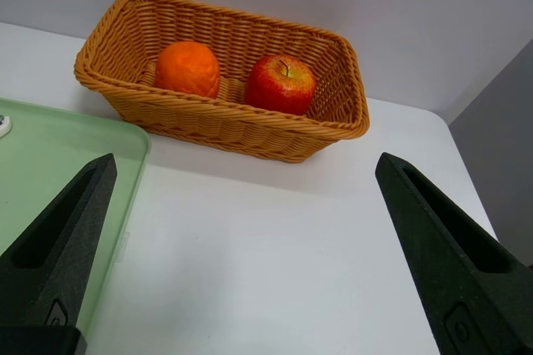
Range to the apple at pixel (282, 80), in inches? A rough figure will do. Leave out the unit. 14
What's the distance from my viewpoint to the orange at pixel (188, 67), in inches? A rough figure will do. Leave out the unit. 14
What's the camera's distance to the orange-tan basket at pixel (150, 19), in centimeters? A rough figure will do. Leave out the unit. 44
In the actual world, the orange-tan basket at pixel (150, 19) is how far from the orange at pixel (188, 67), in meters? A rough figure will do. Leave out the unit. 0.13
